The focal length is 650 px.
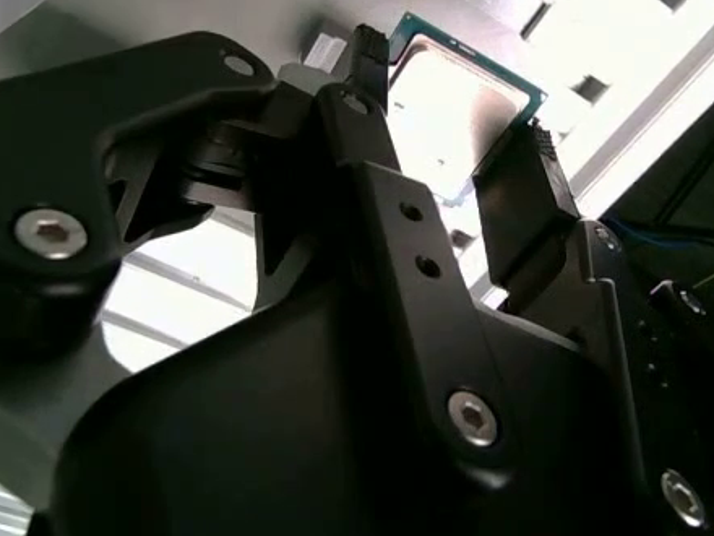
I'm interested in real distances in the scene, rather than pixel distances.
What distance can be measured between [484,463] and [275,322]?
0.029m

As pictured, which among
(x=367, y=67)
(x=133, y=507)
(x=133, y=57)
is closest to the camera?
(x=133, y=507)

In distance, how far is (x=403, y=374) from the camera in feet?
0.229

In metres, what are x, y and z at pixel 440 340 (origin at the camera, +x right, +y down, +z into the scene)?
(0.010, 0.008, 0.075)

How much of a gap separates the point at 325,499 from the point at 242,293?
0.767 ft

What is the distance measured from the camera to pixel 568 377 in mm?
90

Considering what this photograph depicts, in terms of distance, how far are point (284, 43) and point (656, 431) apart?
16.8 cm

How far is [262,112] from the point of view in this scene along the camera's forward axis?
0.369ft

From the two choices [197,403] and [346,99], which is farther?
[346,99]

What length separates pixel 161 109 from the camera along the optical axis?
9.1 centimetres

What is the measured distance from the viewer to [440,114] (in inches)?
5.88

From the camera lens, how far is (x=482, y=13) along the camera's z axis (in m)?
0.195

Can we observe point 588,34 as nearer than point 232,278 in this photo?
Yes

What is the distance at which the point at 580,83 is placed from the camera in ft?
0.720

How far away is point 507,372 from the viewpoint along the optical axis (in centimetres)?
8.5

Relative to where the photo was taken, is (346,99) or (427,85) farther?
(427,85)

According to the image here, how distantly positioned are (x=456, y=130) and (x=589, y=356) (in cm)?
7.4

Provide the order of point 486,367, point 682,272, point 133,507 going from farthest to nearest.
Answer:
point 682,272 > point 486,367 > point 133,507

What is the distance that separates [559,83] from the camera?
21.9cm

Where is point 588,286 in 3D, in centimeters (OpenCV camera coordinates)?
(4.0, 0.3, 10.9)

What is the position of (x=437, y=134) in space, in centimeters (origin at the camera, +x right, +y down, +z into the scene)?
(1.9, -3.2, 15.3)

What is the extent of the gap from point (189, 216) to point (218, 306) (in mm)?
192

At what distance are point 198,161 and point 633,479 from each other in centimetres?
8.0
